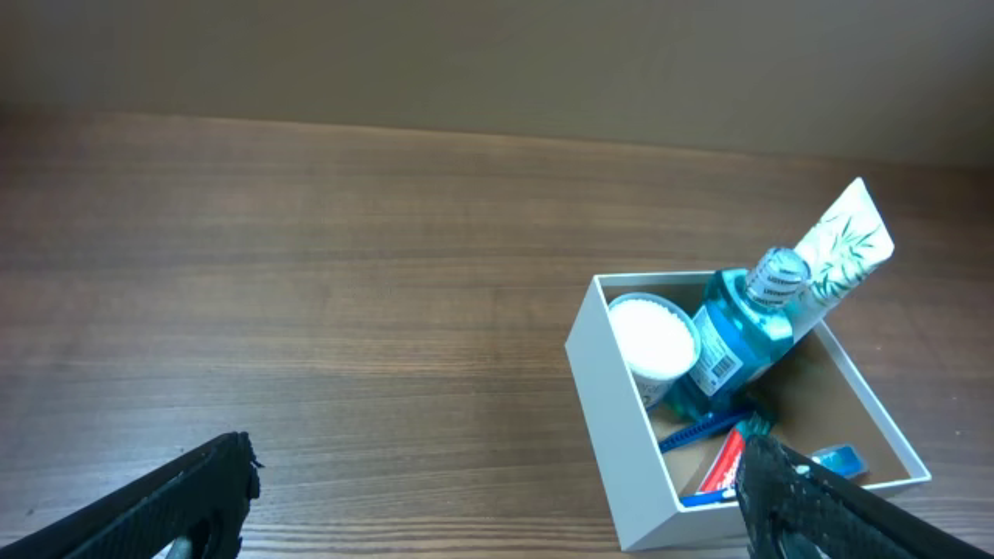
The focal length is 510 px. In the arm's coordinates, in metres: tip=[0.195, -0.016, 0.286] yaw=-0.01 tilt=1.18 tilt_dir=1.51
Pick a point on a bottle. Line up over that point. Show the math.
Bottle: at (740, 319)
Going straight down, the gripper lands: below the picture
Gap right in the picture ≈ 0.201 m
Gap up in the picture ≈ 0.184 m
Picture right, in the arm's axes = (cos(yaw), sin(yaw)) = (cos(-0.01), sin(-0.01)) = (1.000, -0.010)
Picture up, in the arm's axes = (-sin(yaw), cos(yaw)) = (0.010, 1.000)
Move = gap right * picture right + gap up * picture up = 0.201 * (1.000, -0.010) + 0.184 * (0.010, 1.000) = (0.203, 0.182) m
Goal = tip + move = (0.195, -0.016) + (0.203, 0.182) = (0.398, 0.166) m
Length of the move = sqrt(0.203^2 + 0.182^2) = 0.273 m
Lined up before the move (within 0.02 m)? 0.273 >= 0.02, so no
